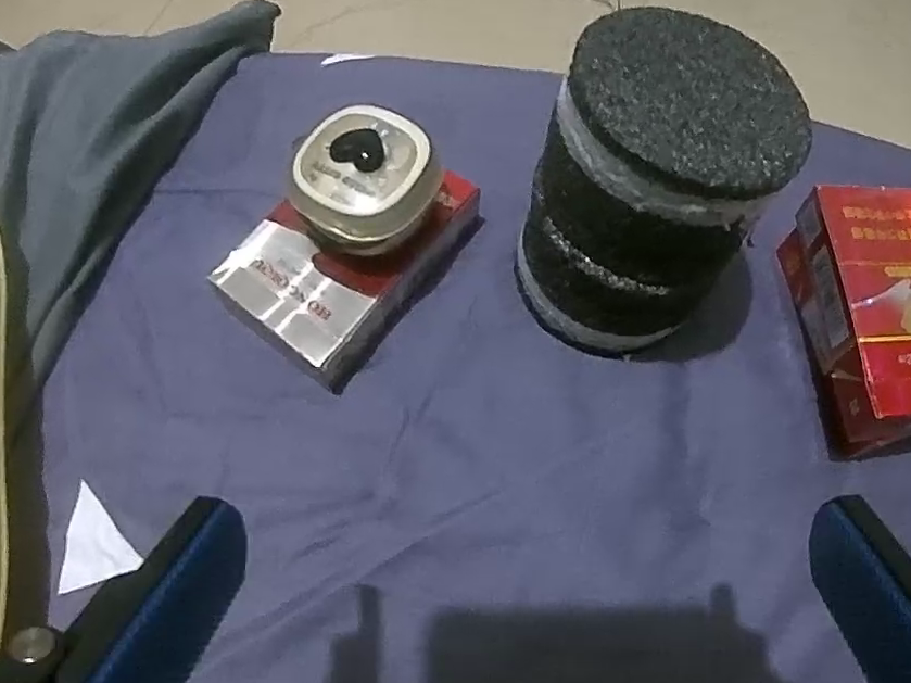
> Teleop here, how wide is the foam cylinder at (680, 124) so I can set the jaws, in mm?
58 mm
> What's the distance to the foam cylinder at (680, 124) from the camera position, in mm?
157 mm
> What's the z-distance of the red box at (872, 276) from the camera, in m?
0.207 m
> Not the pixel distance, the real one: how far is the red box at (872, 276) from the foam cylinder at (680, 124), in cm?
9.9 cm
